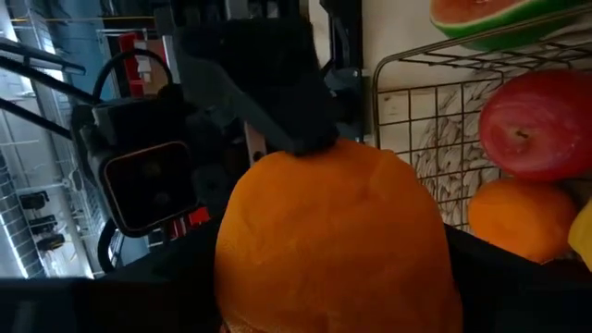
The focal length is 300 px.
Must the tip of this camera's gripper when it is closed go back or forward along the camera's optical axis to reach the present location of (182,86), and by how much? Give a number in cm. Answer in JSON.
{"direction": "forward", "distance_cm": 2.4}

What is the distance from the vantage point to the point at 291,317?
67 mm

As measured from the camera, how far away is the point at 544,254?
0.763 feet

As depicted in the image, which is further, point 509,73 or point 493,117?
point 509,73

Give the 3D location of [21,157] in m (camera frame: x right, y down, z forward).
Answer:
(-3.307, -0.139, 3.546)

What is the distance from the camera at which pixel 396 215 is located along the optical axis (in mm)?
71

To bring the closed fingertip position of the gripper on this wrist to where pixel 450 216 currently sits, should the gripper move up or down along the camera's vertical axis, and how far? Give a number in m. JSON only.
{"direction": "down", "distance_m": 0.040}

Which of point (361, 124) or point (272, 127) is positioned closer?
point (272, 127)

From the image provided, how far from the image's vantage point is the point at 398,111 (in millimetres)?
436

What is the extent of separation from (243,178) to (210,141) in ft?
0.314

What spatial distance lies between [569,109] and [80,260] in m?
4.807

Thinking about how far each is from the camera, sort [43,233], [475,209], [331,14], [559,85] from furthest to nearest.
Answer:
[43,233] > [331,14] > [475,209] > [559,85]

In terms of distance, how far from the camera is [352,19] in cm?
46.9

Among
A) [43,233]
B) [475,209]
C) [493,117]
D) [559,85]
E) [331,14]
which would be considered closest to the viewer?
[559,85]

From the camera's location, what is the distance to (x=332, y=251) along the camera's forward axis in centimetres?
6.7

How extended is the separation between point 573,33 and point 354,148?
26.3 centimetres

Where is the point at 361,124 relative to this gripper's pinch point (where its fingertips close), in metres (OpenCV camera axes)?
(0.095, -0.094, 0.390)

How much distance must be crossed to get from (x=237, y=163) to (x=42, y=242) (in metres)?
4.688

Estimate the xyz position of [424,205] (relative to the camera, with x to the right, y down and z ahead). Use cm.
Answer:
(3.2, 0.9, 7.5)

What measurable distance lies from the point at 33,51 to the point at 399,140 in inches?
183.79

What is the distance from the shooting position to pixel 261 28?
0.131 meters

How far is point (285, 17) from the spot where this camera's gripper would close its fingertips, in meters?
0.095

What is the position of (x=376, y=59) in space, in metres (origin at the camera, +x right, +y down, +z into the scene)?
(0.120, -0.169, 0.461)

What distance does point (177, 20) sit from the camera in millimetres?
128

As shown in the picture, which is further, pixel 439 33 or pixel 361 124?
pixel 361 124

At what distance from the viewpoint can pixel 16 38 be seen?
141.12 inches

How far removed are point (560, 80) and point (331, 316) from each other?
9.11 inches
